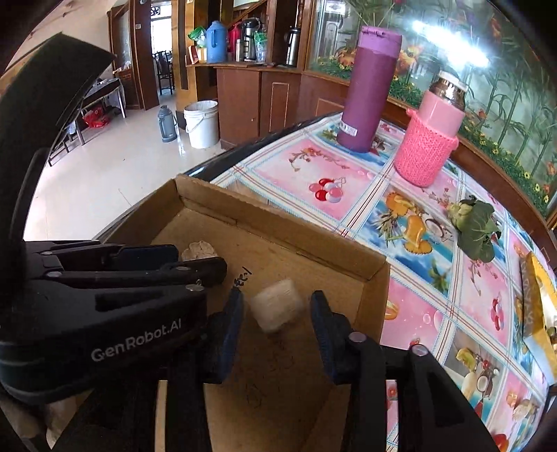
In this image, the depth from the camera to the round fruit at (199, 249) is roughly 6.0 inches.
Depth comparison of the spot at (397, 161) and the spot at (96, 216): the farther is the spot at (96, 216).
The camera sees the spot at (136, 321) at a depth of 1.7 inches.
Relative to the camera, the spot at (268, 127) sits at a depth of 51.7 inches.
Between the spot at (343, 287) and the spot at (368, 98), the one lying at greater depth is the spot at (368, 98).
